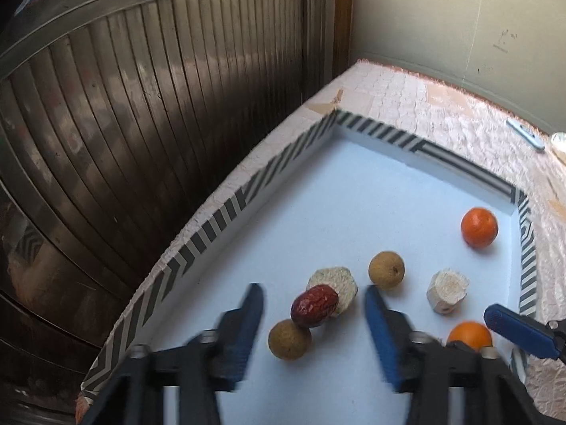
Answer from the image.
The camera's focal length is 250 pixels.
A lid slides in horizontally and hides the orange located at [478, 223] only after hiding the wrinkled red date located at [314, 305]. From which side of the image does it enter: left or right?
Left
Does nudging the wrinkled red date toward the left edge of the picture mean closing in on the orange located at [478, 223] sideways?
No
